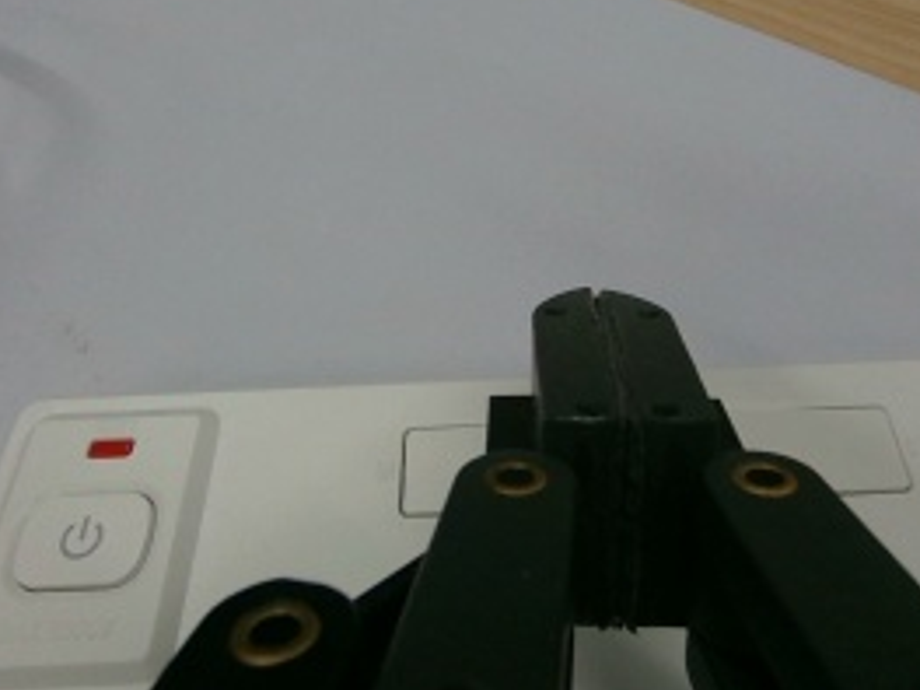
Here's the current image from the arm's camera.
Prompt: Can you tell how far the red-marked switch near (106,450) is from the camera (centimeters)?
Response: 11.3 cm

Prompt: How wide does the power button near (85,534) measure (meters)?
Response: 0.018 m

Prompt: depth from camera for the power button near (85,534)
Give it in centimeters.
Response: 10.5 cm

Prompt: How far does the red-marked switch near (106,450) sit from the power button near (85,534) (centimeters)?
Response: 1.3 cm

